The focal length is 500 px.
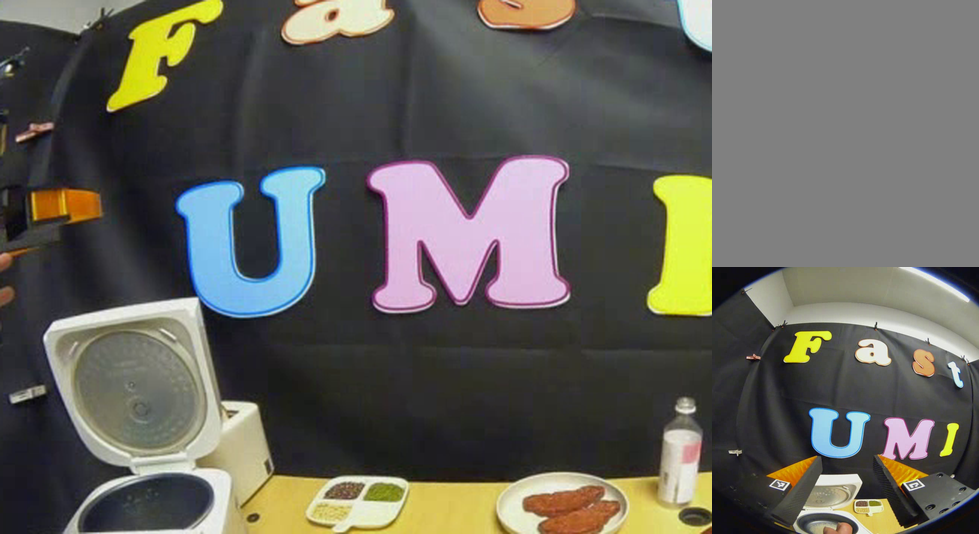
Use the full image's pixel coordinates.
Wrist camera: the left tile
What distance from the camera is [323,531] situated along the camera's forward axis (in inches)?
25.24

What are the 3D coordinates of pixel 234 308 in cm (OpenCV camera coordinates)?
(-25.1, 8.0, 96.6)

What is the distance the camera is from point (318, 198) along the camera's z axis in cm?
92.4

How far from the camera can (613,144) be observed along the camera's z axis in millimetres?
794

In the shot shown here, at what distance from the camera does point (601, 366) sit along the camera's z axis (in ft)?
2.56

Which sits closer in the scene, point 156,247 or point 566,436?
point 566,436

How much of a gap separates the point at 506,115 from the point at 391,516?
81.1 cm

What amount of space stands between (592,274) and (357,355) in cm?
46.8

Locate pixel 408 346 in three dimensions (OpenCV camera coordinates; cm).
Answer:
(9.6, 16.6, 87.8)

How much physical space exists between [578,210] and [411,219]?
0.30 m

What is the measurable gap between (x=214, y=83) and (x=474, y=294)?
0.79 m

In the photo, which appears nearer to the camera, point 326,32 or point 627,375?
point 627,375

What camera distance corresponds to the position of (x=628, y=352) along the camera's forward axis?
0.77 meters

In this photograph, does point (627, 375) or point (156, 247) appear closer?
point (627, 375)

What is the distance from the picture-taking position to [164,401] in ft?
1.96

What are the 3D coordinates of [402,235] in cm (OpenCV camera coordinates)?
(8.2, -6.5, 88.2)

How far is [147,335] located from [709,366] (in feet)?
3.15

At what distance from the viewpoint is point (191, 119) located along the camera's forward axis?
99.9 centimetres

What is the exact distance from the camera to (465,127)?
863 mm

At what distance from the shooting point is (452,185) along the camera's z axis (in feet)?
2.84

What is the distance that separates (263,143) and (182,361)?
55.3 cm
